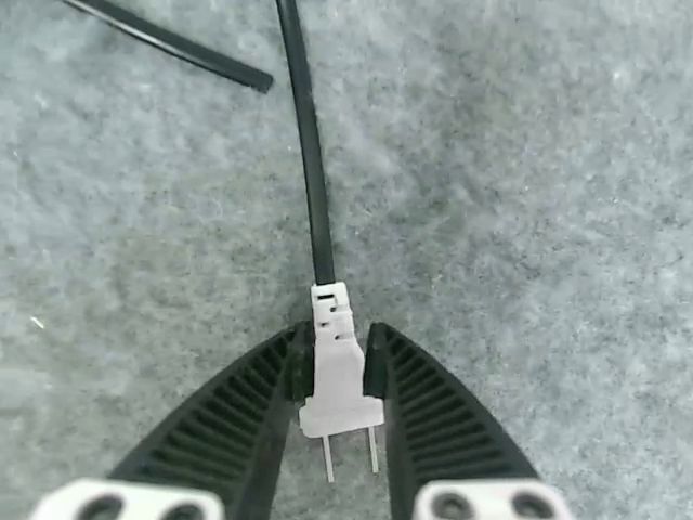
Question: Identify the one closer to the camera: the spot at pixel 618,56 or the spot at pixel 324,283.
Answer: Between the spot at pixel 618,56 and the spot at pixel 324,283, the one closer to the camera is the spot at pixel 324,283.

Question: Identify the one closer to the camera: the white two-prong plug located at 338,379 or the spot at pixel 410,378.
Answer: Between the white two-prong plug located at 338,379 and the spot at pixel 410,378, the one closer to the camera is the spot at pixel 410,378.

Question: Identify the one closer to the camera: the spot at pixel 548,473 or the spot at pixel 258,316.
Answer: Between the spot at pixel 548,473 and the spot at pixel 258,316, the one closer to the camera is the spot at pixel 258,316.

